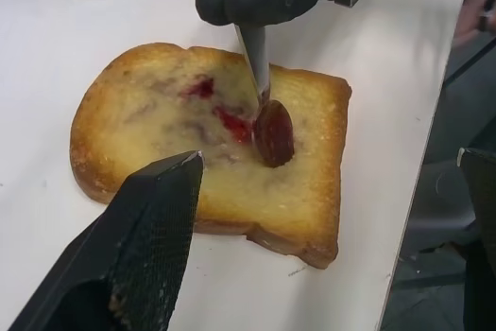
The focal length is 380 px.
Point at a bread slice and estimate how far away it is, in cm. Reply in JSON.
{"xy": [164, 100], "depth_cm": 20.0}
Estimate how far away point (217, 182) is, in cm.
17.9
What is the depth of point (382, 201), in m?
0.212
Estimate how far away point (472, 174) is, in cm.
9.7
